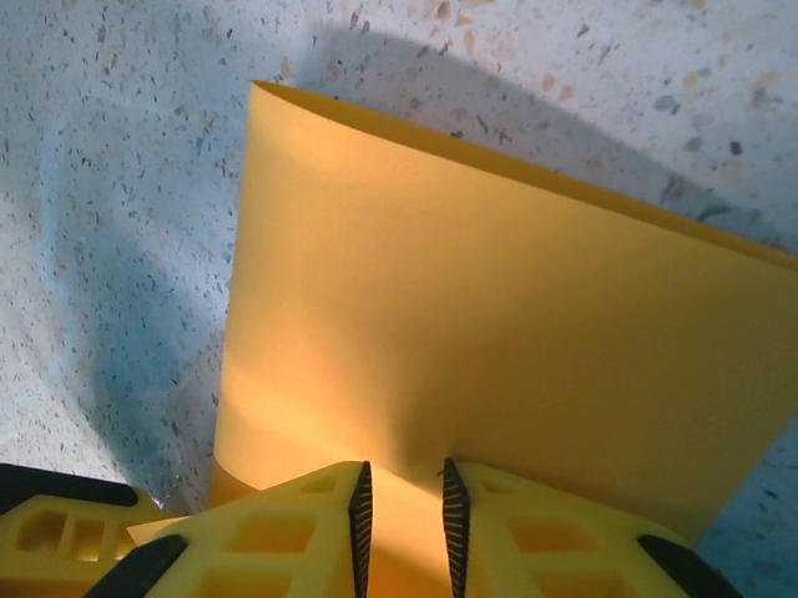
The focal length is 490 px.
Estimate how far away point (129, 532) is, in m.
0.14
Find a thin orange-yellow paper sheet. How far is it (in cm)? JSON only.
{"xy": [442, 298], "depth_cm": 8.1}
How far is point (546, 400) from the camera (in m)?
0.08
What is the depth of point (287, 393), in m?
0.11
